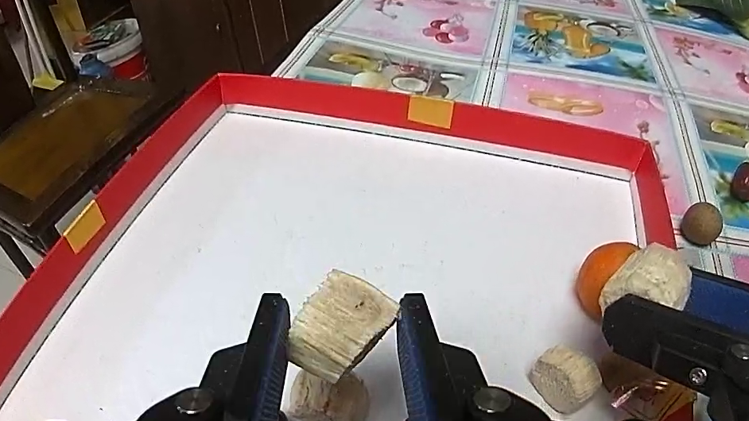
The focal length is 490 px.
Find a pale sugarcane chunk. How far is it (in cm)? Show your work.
Position in the image: (341, 322)
Endpoints: (303, 369), (371, 285)
Span in pixels = sqrt((371 - 303)**2 + (369 - 285)**2) = 108 px
Actual span ~ 2.6 cm
Depth = focal length * actual span / span in pixels = 490 * 2.6 / 108 = 11.8 cm
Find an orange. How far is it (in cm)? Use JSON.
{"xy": [602, 264], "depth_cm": 17.1}
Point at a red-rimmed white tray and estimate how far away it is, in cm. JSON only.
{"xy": [266, 185], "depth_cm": 25.5}
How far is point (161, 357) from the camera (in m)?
0.180
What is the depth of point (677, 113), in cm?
28.9
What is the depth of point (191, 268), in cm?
21.5
